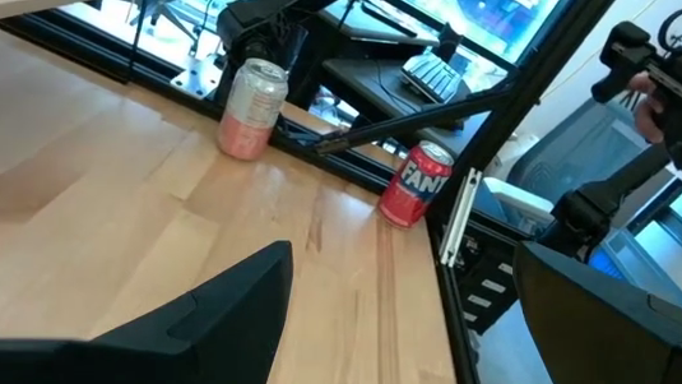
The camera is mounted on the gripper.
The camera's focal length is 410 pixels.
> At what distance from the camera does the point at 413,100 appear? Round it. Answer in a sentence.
Its depth is about 0.92 m.
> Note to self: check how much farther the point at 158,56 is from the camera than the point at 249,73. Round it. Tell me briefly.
Roughly 0.14 m farther from the camera.
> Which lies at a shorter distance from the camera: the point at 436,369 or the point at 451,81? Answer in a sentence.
It looks like the point at 436,369 is nearer.
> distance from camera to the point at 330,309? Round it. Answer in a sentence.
It's roughly 0.42 m from the lens.
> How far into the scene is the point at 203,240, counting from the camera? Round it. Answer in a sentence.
The depth is 0.42 m.
